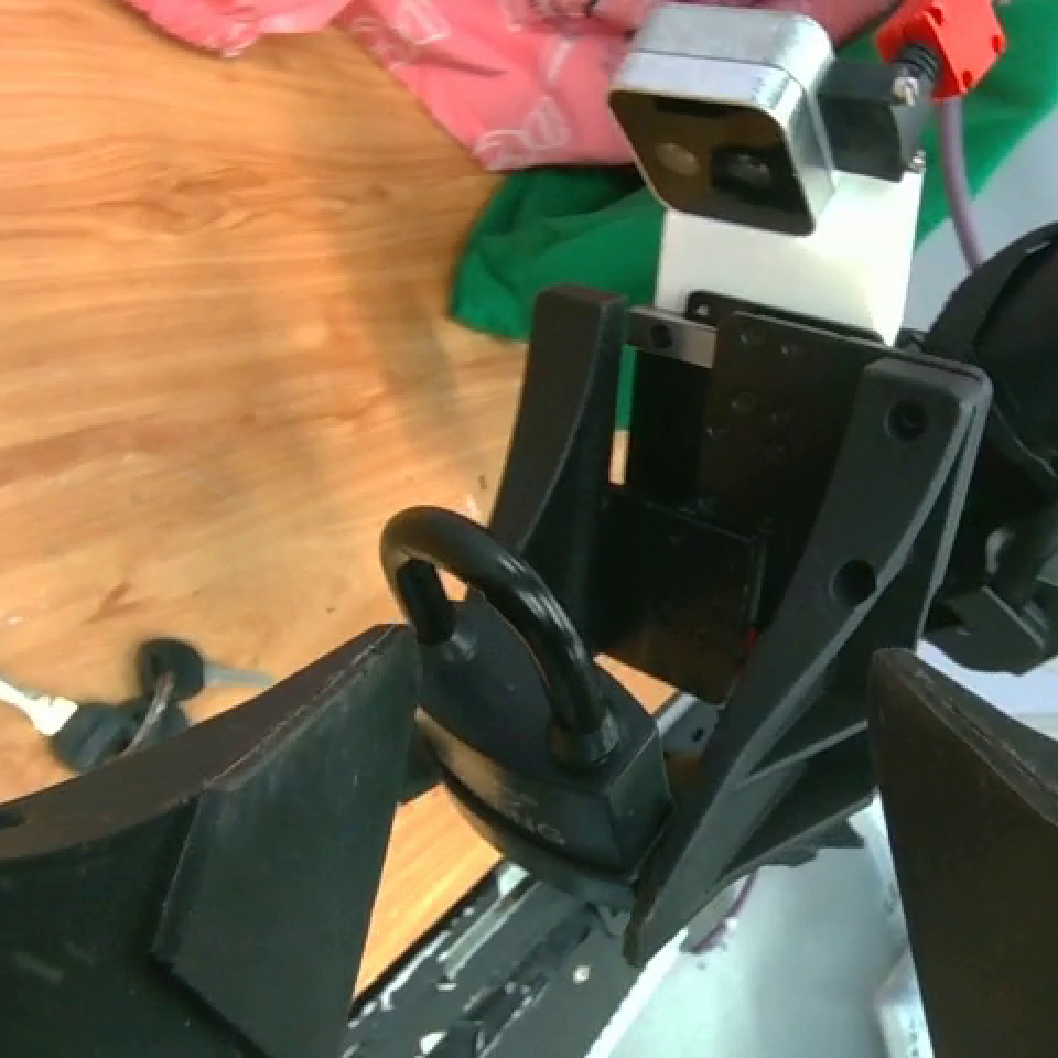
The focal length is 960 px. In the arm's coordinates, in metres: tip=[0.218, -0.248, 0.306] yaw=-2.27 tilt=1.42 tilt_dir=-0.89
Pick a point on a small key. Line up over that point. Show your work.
Small key: at (168, 655)
Going straight down, the gripper lands at: (527, 685)
Offset right in the picture ≈ 0.053 m (measured parallel to the ground, though from here the point appears left of the landing spot)
Offset up in the picture ≈ 0.076 m
Picture right, in the arm's axes = (cos(yaw), sin(yaw)) = (cos(-2.27), sin(-2.27)) = (-0.644, -0.765)
Picture up, in the arm's axes = (-sin(yaw), cos(yaw)) = (0.765, -0.644)
Move = offset right × picture right + offset up × picture up = 0.053 × (-0.644, -0.765) + 0.076 × (0.765, -0.644) = (0.024, -0.089) m
Goal = tip + move = (0.218, -0.248) + (0.024, -0.089) = (0.242, -0.337) m
Distance to move = √(0.024² + (-0.089)²) = 0.092 m
Lined up to begin with (within 0.02 m)? 0.092 ≥ 0.02, so no
